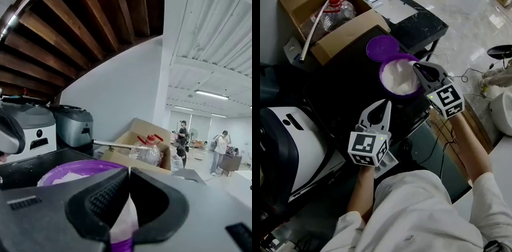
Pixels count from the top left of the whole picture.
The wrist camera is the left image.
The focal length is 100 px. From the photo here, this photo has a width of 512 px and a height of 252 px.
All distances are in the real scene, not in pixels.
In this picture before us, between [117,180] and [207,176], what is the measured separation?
392.0 cm

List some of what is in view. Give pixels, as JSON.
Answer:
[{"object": "pale scoop", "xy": [126, 219]}]

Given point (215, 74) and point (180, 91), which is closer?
point (215, 74)

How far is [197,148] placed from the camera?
4.652 meters

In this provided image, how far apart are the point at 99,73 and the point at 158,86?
0.965 metres

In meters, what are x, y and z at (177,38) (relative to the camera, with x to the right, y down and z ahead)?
(0.730, -1.253, 1.031)

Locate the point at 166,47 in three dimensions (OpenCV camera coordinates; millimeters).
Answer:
(658, -1275, 1285)

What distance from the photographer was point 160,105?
5.387 ft

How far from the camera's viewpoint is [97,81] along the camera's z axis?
4.887 feet

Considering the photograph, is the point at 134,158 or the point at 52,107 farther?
the point at 52,107

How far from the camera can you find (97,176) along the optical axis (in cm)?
8.8

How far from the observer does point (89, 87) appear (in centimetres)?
152.3

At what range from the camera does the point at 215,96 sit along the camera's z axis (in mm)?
2471

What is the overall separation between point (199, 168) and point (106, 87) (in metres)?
4.127

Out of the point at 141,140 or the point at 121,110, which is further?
the point at 121,110

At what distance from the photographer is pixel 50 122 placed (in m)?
0.642

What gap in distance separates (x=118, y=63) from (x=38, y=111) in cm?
131.8

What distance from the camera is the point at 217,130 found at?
4.030m
